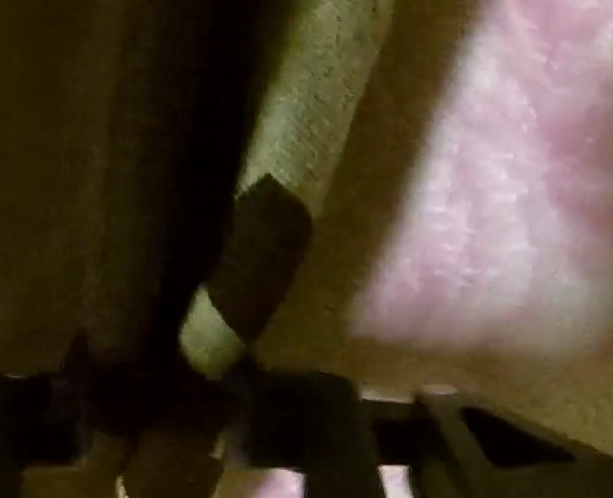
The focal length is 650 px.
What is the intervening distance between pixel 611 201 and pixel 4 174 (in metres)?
0.198

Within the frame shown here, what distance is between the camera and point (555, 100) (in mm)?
154

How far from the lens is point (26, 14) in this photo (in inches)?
8.75

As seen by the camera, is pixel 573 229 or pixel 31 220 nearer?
pixel 573 229

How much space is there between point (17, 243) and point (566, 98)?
0.180 meters

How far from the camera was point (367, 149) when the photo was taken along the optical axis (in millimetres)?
177

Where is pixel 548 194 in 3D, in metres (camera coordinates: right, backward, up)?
(0.062, -0.157, 0.013)

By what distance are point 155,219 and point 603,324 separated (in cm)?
11.2

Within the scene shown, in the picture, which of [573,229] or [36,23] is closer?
[573,229]

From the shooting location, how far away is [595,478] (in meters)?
0.076

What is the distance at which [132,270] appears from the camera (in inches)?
5.47

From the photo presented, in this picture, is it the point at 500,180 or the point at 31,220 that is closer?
the point at 500,180

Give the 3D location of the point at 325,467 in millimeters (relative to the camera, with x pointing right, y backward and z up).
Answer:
(3, -81, -28)

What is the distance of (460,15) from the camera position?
0.539ft

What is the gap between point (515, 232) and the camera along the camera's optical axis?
0.160 meters

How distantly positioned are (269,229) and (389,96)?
65 millimetres

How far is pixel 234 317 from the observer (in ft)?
0.425

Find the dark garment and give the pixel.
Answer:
(51, 3)
